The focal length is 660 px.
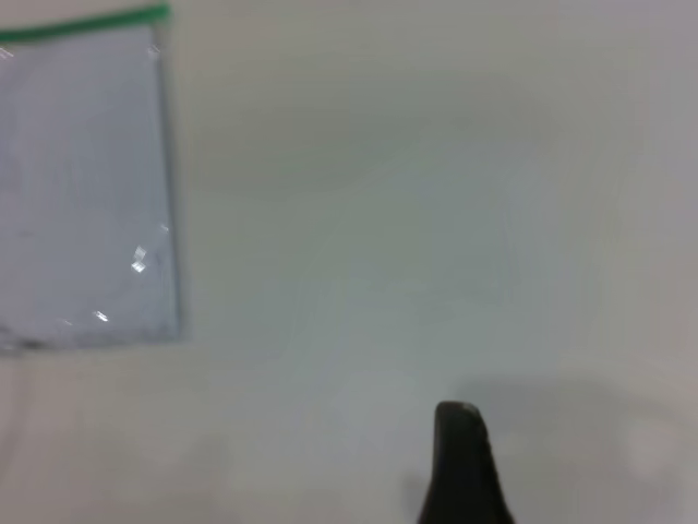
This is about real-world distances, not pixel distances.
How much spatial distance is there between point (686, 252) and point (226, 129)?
0.31m

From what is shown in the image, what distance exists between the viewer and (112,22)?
480 millimetres

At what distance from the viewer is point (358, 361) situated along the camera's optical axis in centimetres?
42.1

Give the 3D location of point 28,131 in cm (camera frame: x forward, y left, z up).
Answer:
(46.9, 22.0, 9.5)

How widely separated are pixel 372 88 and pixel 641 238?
7.89 inches

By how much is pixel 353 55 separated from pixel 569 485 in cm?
31.1

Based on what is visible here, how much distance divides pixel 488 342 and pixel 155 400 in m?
0.21

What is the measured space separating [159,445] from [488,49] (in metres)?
0.34

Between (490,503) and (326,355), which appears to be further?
(326,355)

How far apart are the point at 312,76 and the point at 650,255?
25.1cm

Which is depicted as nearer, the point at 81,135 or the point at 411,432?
the point at 411,432

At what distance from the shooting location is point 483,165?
1.440 ft

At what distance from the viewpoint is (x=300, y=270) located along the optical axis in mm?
436

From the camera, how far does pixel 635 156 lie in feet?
1.42

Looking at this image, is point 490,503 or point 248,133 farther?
point 248,133

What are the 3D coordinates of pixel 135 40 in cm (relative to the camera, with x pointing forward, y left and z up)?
(47.6, 14.7, 16.1)

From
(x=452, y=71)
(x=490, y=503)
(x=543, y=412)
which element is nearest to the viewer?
(x=490, y=503)

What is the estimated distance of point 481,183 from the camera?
437 millimetres

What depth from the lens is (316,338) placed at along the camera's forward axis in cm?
42.6

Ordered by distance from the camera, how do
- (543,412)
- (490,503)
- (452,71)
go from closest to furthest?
(490,503), (543,412), (452,71)

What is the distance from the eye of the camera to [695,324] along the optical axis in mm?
408

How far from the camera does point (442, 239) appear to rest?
43.2cm

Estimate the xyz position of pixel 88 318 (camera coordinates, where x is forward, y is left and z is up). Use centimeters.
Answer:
(44.1, 16.8, -3.3)
